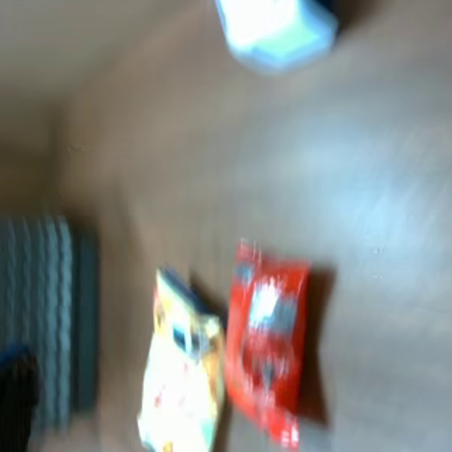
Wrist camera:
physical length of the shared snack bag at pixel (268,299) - 15.5 centimeters
